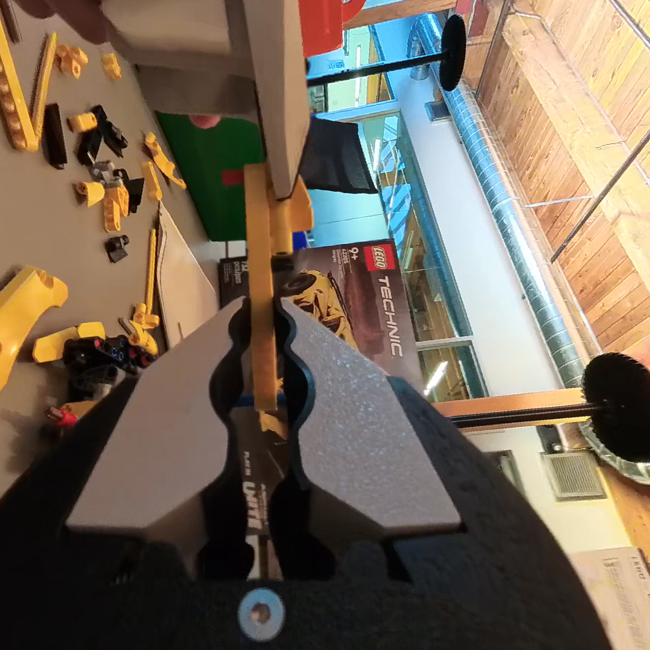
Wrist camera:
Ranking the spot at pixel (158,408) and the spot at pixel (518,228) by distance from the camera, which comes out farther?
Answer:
spot at pixel (518,228)
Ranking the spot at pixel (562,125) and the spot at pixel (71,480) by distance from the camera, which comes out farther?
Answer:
spot at pixel (562,125)
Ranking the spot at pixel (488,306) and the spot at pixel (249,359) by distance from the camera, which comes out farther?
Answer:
spot at pixel (488,306)
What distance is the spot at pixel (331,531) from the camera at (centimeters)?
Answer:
6.9
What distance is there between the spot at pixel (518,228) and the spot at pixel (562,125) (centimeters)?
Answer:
98.9
